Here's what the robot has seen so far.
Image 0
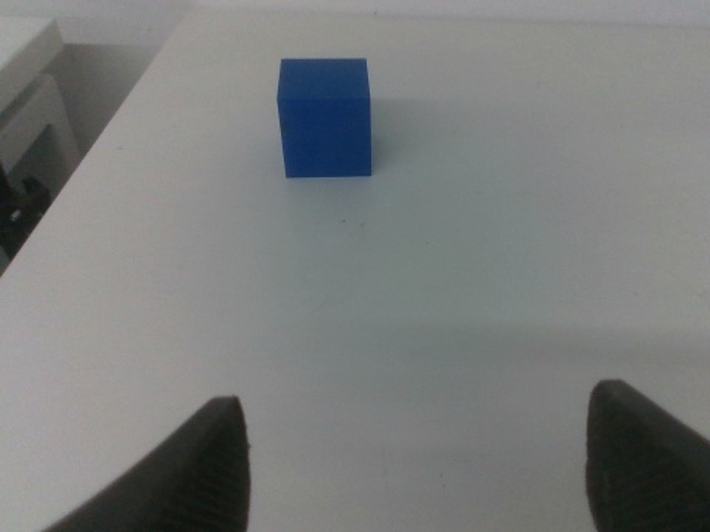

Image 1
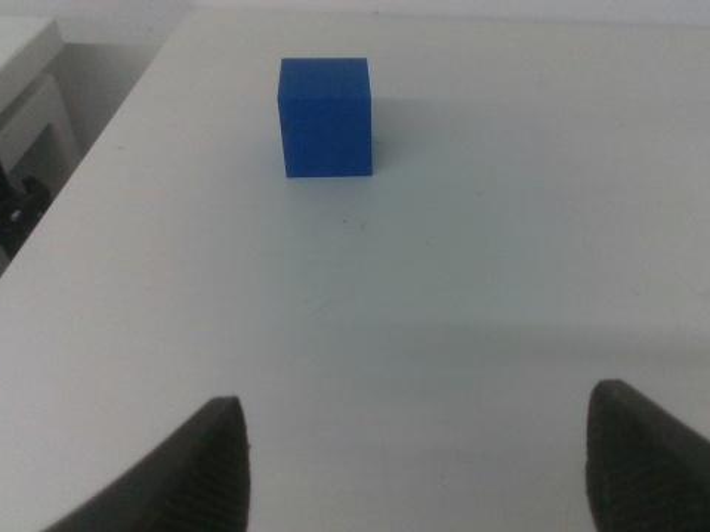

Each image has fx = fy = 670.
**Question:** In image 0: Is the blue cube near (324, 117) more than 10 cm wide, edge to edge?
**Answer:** Nope

